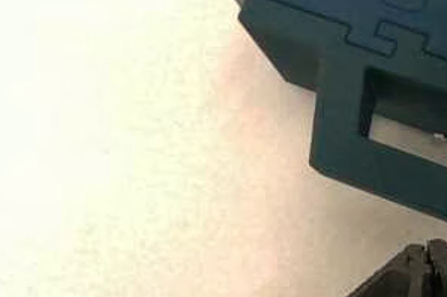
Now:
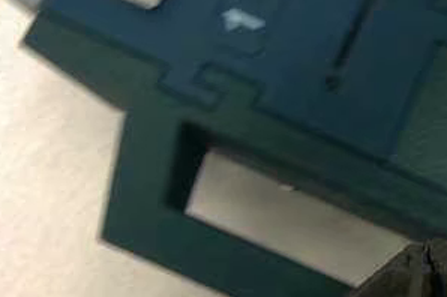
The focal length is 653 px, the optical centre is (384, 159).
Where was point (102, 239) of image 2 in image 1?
[311, 166]
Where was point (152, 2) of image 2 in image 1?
out of view
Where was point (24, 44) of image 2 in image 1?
[240, 18]
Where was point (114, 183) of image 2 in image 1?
[318, 120]
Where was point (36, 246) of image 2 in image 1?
[231, 202]
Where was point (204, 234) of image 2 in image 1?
[392, 155]
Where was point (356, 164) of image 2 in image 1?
out of view
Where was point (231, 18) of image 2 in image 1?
out of view
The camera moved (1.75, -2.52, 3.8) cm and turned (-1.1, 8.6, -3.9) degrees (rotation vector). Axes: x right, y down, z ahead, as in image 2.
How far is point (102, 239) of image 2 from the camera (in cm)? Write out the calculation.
Same point in image 1: (311, 166)
Lens distortion: small
With the camera's turn undone = (311, 166) rotated by (1.1, -8.6, 3.9) degrees = (209, 145)
Shift in x = 209 - 102 = 107 px
Pixels from centre = 209 - 384 = -175 px
Depth = (focal length * move right - pixels from centre * move ahead) / shift = (653 * 1.75 - (-175) * 3.8) / 107 = (1142.75 - (-665)) / 107 = 1807.75 / 107 = 16.9 cm
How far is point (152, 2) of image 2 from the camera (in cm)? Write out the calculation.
Same point in image 1: out of view, so can't triangulate
Estimated depth ≈ 16.6 cm
